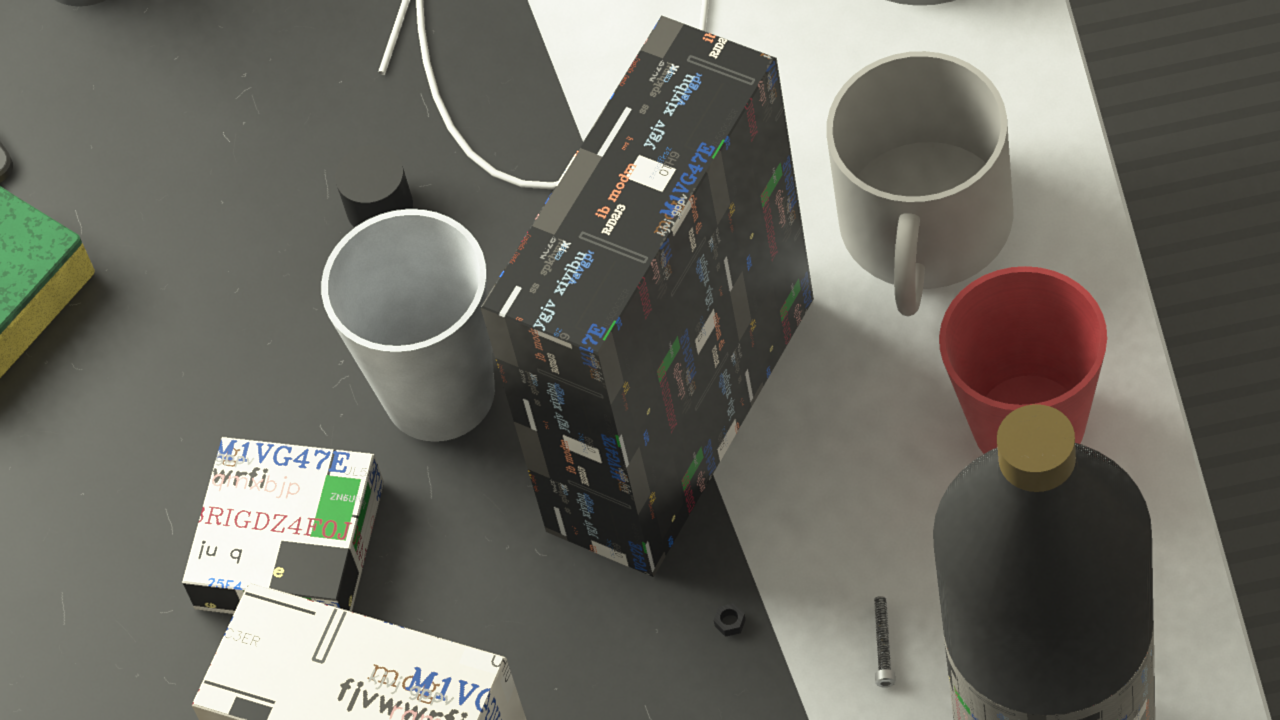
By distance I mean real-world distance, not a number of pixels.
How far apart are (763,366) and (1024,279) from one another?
0.459 feet

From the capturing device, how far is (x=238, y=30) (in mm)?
2080

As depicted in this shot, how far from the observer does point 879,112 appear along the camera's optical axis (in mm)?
1959

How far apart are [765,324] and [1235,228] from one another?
0.943 metres

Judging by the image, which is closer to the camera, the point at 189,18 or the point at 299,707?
the point at 299,707

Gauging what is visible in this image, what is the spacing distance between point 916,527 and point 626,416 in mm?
186

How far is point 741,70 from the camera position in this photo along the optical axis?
1777 millimetres

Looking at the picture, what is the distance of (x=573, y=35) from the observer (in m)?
2.054

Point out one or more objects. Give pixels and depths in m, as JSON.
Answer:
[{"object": "bottle", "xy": [1046, 580], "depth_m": 1.580}, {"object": "box", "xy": [653, 294], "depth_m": 1.746}]

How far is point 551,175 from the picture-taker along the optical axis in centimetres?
201.1

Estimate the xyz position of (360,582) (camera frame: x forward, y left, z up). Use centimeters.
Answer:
(190.6, 13.3, -10.6)

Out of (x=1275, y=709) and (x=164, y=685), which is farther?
(x=1275, y=709)

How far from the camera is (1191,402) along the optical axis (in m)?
2.707

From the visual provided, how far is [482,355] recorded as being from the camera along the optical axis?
189.5 cm

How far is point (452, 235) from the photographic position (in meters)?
1.883

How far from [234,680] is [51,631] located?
0.485ft

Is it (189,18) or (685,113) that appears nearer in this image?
(685,113)

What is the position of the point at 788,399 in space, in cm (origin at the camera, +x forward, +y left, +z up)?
(193.0, -7.1, -1.9)
